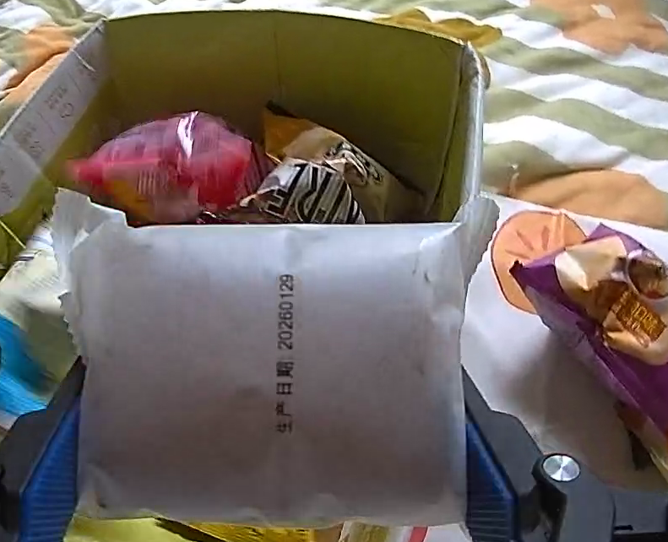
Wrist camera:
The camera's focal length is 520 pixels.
The camera is separated from the point at (160,293) by 10.0 cm.
The depth of the point at (190,363) is 9.7 cm.
The camera is separated from the point at (117,22) by 27.4 cm.
The camera's distance to the point at (140,282) comes out to 10.1 cm.
